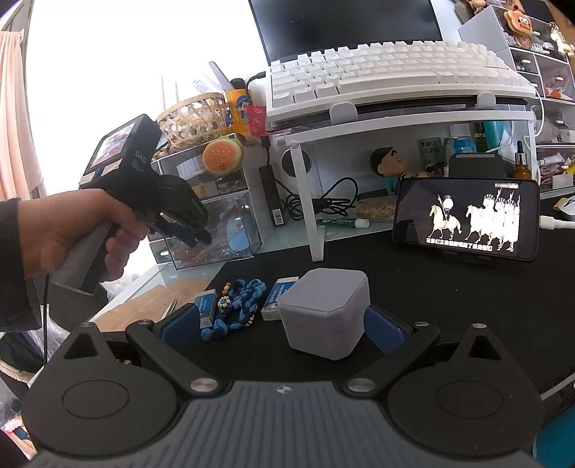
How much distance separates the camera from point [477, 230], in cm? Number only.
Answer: 20.9
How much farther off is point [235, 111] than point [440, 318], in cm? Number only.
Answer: 26.5
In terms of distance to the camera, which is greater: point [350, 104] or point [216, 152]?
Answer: point [216, 152]
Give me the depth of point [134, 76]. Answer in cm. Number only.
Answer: 49.5
